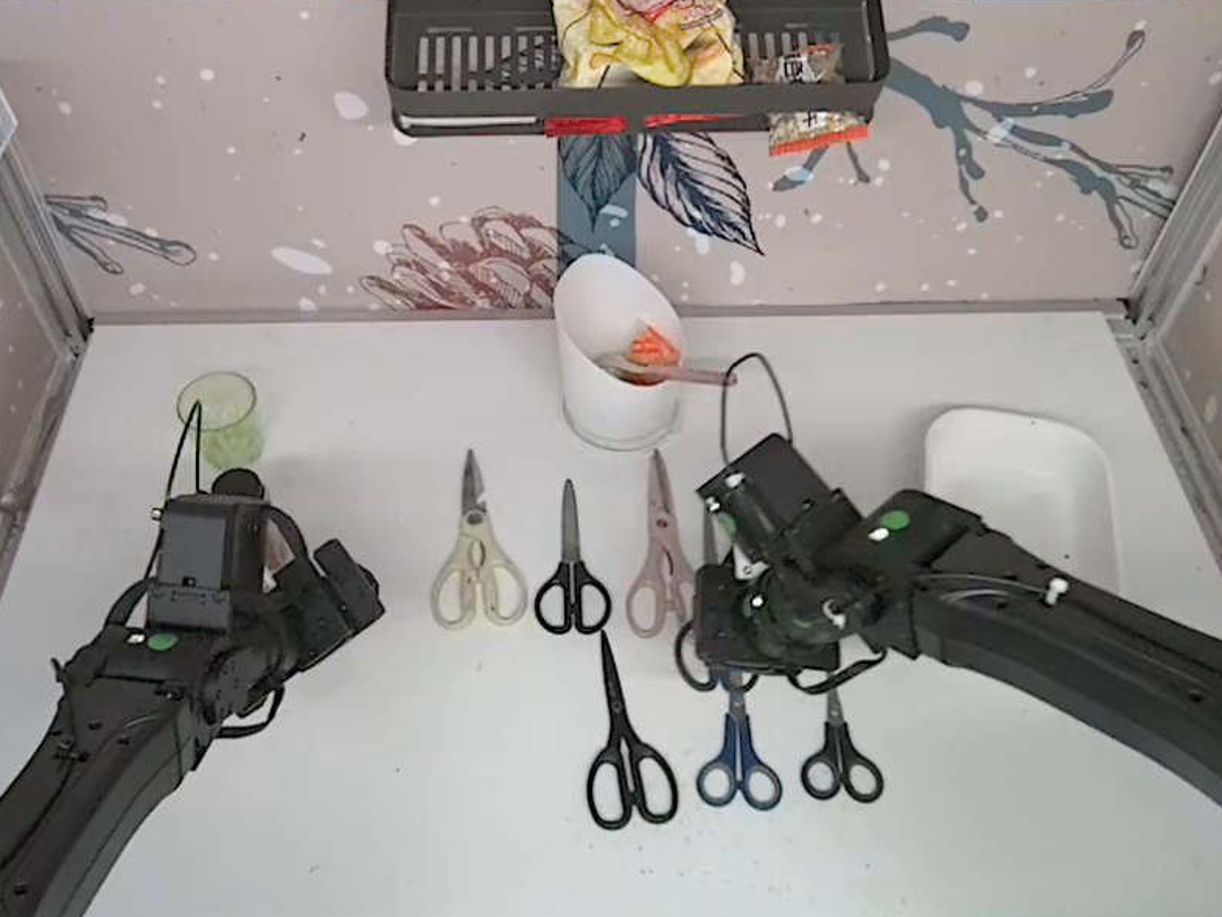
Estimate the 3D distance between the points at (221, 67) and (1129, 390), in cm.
97.0
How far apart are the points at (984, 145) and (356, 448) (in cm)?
71.0
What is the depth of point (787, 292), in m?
1.264
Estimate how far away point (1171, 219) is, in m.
1.188
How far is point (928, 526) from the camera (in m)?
0.614
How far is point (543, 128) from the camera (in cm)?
92.4
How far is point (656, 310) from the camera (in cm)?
106.8
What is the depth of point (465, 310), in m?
1.267
